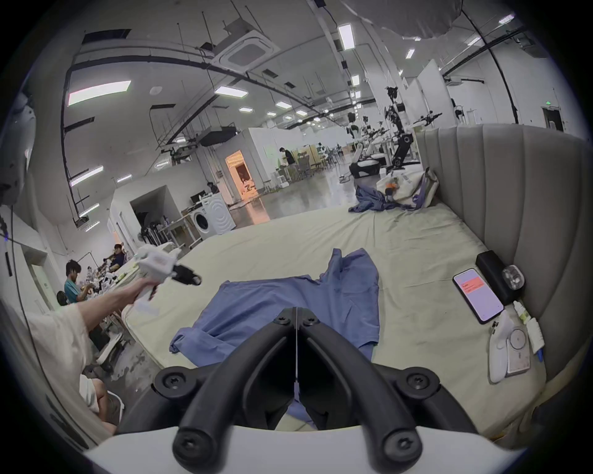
Q: Find the depth of point (145, 180).
A: 5.18 metres
Q: i need the depth for point (174, 210)
A: 6.30 metres
Q: Which is further off, point (243, 274) or point (313, 194)?
A: point (313, 194)
Q: Along the viewing direction, how far away is point (153, 208)?
A: 5.85 metres
Q: Determine whether point (371, 216) is positioned at a distance of less than 0.3 metres from the camera. Return a boolean.
A: false
Q: What is the distance between the camera and point (344, 197)?
A: 2.98 metres
